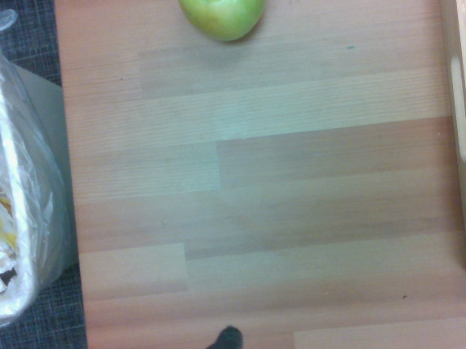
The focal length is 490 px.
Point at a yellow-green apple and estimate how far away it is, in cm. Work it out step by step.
Location: (222, 0)
Edge pixels: (180, 5), (264, 5)
Size in pixels = 264 - 180 = 84 px
Physical size ≈ 7.1 cm
Depth = focal length · physical size / size in pixels = 490 · 7.1 / 84 = 41.4 cm
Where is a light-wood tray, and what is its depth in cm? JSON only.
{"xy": [459, 133], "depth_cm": 42.5}
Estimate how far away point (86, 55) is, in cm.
46.1
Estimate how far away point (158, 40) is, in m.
0.46
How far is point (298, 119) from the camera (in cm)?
44.8
